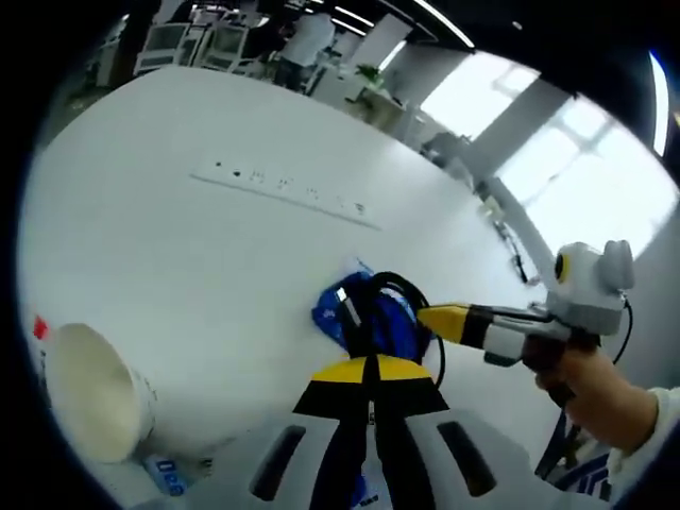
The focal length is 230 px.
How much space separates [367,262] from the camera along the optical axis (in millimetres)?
297

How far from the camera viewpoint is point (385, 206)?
418mm

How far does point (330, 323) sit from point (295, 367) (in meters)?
0.054

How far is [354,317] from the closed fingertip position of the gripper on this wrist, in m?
0.021

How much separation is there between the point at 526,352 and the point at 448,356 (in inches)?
6.88

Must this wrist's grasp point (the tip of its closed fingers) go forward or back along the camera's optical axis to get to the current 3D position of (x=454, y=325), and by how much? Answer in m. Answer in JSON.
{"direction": "forward", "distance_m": 0.036}

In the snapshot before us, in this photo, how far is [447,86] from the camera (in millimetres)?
2819

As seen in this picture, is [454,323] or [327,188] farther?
[327,188]

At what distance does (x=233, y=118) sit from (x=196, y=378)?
438 mm

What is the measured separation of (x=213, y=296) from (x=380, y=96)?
122.57 inches

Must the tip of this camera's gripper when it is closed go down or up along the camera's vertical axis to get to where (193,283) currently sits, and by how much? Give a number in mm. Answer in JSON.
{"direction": "up", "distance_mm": 32}

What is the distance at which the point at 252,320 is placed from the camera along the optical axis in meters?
0.174

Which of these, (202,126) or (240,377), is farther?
(202,126)

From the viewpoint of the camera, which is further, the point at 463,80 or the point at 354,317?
the point at 463,80

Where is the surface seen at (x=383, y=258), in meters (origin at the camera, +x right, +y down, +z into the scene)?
(0.031, -0.005, 0.322)

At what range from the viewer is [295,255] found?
240mm

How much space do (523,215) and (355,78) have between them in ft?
8.316

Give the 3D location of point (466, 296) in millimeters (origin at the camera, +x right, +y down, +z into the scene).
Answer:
(205, 67, 404)

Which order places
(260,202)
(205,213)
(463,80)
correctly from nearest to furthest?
(205,213) < (260,202) < (463,80)

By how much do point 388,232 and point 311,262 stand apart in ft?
0.547

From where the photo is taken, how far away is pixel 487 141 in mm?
2254

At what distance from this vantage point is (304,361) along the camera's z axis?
0.179 meters

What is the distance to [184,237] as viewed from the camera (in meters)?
0.170

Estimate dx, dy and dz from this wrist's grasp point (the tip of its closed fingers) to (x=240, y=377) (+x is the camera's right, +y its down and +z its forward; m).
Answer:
(-0.091, 0.039, 0.016)

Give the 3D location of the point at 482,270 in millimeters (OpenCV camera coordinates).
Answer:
(321, 21, 538)

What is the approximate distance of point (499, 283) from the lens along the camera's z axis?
57.3cm

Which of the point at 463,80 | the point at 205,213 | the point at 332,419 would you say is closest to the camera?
the point at 332,419
